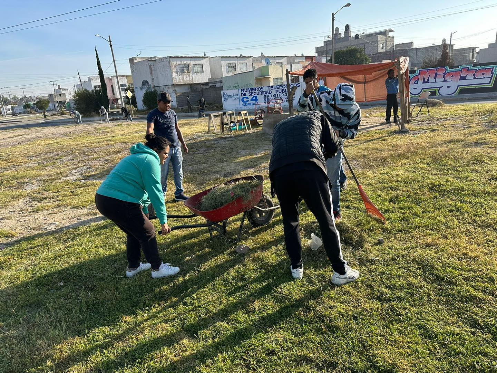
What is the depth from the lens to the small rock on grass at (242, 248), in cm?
381.2
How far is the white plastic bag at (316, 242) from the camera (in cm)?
364.6
